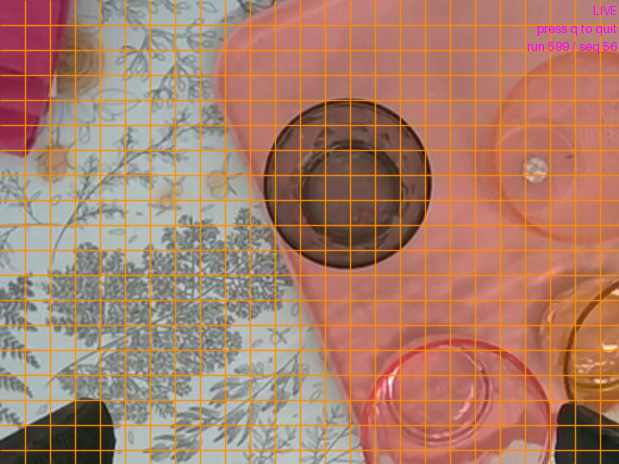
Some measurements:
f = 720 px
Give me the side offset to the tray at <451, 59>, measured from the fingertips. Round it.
right 0.06 meters
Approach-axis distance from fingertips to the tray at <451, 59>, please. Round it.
0.27 meters
